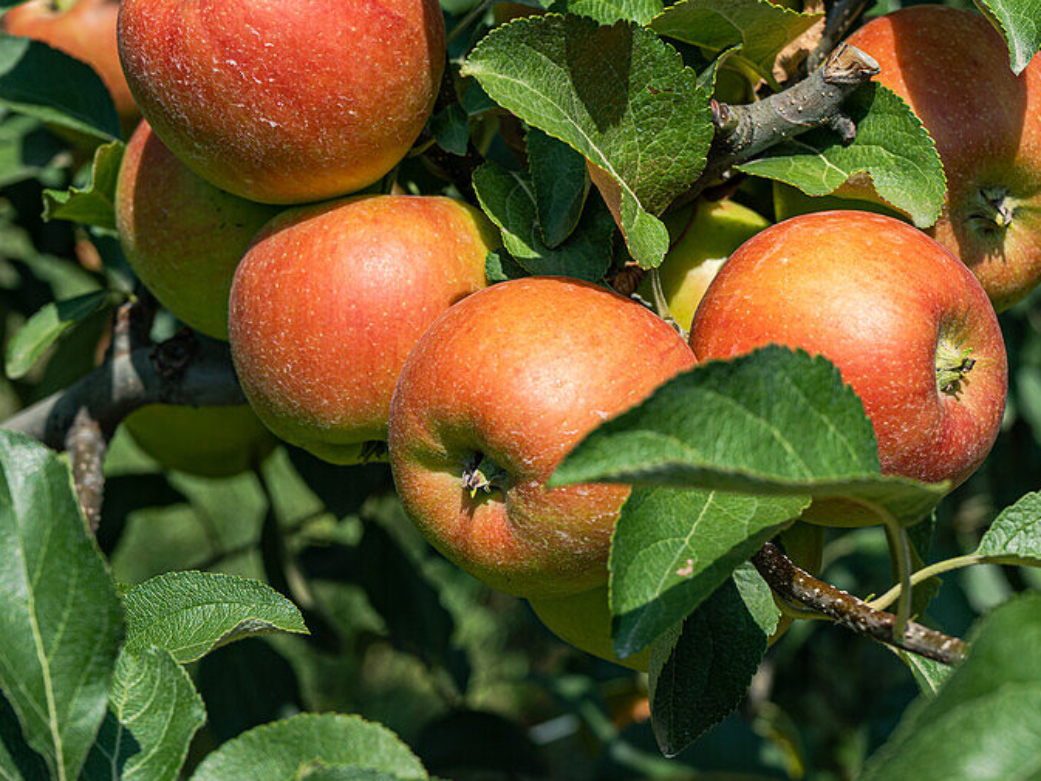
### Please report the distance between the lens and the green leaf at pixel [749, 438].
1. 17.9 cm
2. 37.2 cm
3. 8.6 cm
2. 37.2 cm

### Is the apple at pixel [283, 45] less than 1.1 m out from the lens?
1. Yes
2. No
1. Yes

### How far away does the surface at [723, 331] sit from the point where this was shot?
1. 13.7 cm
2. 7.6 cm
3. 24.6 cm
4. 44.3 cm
4. 44.3 cm

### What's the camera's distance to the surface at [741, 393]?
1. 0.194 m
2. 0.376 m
2. 0.376 m

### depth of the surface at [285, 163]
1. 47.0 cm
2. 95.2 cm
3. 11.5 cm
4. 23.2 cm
1. 47.0 cm

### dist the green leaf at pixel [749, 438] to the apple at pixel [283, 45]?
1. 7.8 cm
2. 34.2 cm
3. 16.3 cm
3. 16.3 cm

